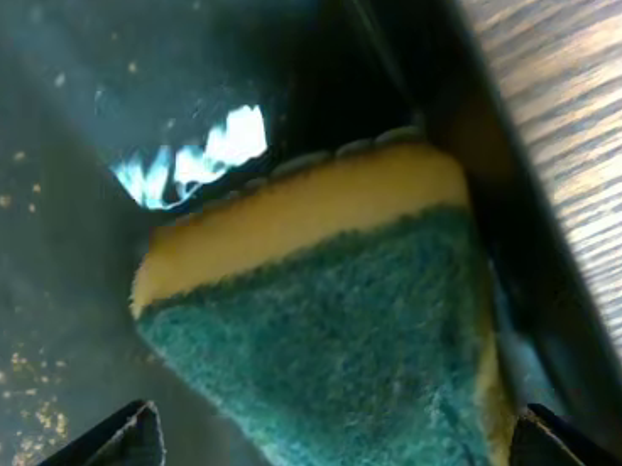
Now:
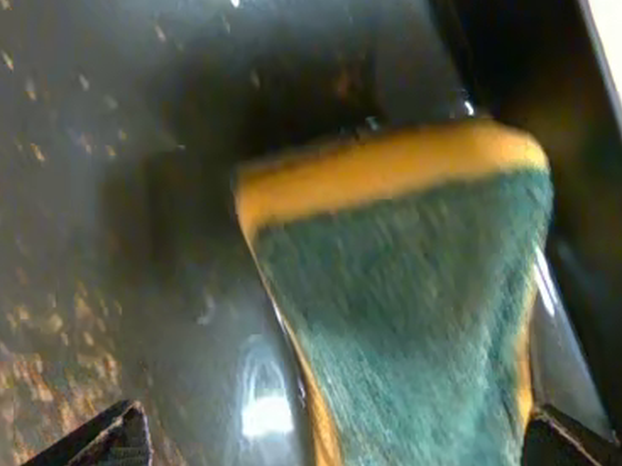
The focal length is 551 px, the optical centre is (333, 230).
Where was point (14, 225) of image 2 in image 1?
out of view
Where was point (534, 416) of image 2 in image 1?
on the gripper
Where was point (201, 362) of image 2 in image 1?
hidden
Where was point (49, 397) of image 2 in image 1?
out of view
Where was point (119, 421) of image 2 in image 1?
on the gripper
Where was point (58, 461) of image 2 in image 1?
on the gripper
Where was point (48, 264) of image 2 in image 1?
out of view
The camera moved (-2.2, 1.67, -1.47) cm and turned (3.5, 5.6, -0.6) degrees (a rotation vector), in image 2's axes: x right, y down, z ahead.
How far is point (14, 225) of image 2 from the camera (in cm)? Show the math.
In image 1: out of view, so can't triangulate
Depth ≈ 11.4 cm
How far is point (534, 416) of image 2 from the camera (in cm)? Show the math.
In image 1: it moves with the camera, so can't triangulate
Depth ≈ 9.0 cm
